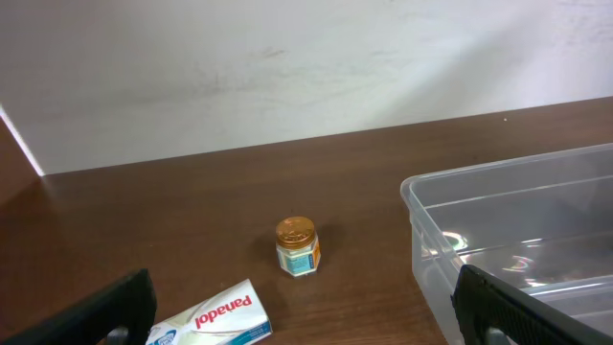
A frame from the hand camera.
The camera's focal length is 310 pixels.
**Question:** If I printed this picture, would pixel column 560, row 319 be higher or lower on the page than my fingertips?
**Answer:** Pixel column 560, row 319 is lower in the picture.

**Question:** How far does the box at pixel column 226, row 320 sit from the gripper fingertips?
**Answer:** 197 mm from the fingertips.

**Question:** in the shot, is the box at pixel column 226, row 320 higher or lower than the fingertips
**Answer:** In the shot, the box at pixel column 226, row 320 appears lower than the fingertips.

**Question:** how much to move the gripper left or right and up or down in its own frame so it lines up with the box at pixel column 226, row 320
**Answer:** Aligning the claw with the box at pixel column 226, row 320 in the gripper frame takes 66 mm left and 152 mm down.

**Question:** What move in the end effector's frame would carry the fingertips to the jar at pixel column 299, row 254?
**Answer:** You'd move 7 mm left, 135 mm down and 170 mm forward.

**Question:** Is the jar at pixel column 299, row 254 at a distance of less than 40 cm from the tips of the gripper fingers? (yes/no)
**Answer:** yes

